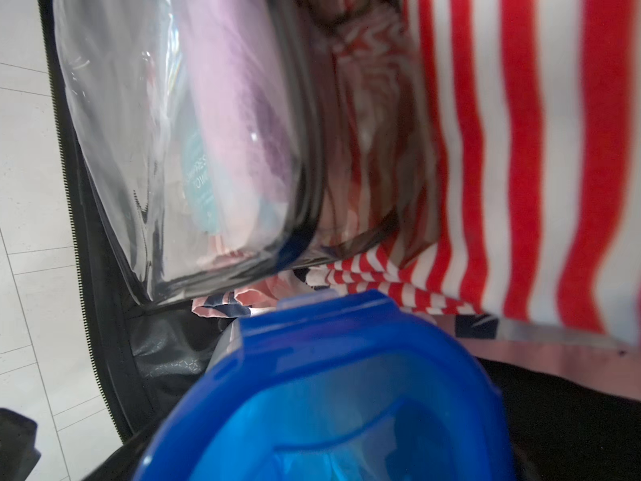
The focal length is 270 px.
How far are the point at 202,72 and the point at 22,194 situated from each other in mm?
717

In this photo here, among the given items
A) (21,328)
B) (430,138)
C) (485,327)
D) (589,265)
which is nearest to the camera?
(589,265)

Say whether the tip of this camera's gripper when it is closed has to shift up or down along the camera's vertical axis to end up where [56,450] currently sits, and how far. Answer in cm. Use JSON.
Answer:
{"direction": "down", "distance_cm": 38.3}

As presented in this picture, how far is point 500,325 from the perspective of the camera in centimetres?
9.3

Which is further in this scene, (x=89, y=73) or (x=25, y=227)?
(x=25, y=227)

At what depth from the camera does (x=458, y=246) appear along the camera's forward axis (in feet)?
0.20

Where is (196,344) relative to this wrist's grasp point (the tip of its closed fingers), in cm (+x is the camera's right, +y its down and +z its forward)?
(-9.2, 1.7, 10.8)

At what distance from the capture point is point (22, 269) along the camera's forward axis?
53.4 centimetres

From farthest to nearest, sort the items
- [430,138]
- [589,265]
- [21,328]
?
[21,328] > [430,138] > [589,265]

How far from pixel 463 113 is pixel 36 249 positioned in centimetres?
78.0

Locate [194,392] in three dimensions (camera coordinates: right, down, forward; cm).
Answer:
(-3.1, 3.5, 6.5)

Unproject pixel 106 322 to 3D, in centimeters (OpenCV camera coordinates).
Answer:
(-14.7, 5.3, 18.2)

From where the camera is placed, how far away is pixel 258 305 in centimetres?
17.1

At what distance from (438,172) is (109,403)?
0.24 metres

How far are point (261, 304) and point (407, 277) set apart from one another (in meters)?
0.12

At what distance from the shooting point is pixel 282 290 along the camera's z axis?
0.15 meters

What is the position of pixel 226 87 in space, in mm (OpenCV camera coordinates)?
(-23, -34, 67)

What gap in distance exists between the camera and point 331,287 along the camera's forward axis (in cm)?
12.0

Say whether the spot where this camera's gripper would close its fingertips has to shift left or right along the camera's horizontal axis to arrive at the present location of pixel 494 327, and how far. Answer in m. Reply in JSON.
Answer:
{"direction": "right", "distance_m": 0.063}

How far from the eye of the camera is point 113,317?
0.607 ft

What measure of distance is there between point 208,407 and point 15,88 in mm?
763

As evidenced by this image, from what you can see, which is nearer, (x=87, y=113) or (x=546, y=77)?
(x=546, y=77)

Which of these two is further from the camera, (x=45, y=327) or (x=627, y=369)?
(x=45, y=327)

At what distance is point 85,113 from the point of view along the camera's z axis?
156 millimetres

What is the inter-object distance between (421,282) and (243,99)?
62 millimetres

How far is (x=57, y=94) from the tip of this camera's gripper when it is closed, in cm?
23.6

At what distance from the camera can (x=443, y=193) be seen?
62 mm
